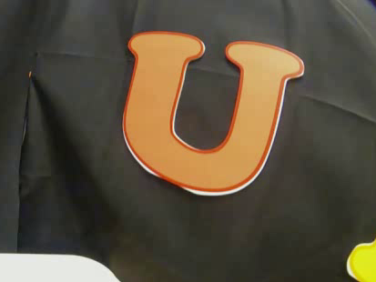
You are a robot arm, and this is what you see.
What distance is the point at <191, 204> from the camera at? 45.6 centimetres
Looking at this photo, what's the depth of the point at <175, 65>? 49.1 centimetres
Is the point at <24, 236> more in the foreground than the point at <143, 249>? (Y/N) N
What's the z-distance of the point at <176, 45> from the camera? 49.3 centimetres
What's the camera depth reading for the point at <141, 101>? 51.6 centimetres
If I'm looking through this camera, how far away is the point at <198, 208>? 45.1 centimetres
